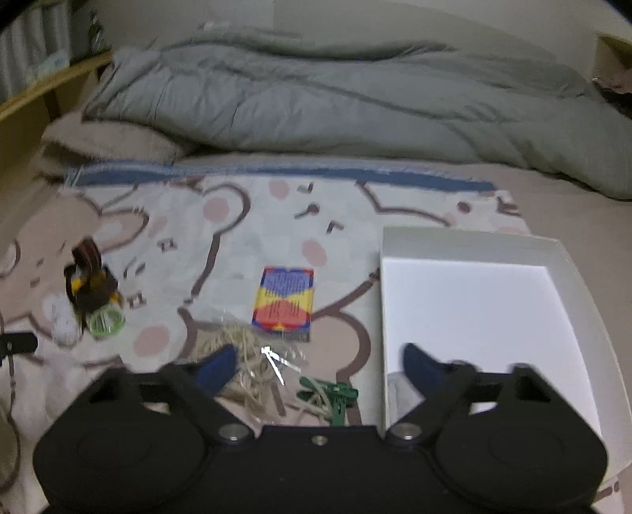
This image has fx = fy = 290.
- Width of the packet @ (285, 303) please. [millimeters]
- 61 mm or so.
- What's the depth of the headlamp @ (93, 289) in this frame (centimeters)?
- Depth: 26.3 cm.
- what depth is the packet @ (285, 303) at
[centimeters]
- 30.5 cm.
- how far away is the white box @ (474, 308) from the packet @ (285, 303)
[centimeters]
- I'd say 21.5 cm.
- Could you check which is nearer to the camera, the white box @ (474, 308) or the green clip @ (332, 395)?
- Pretty sure it's the green clip.
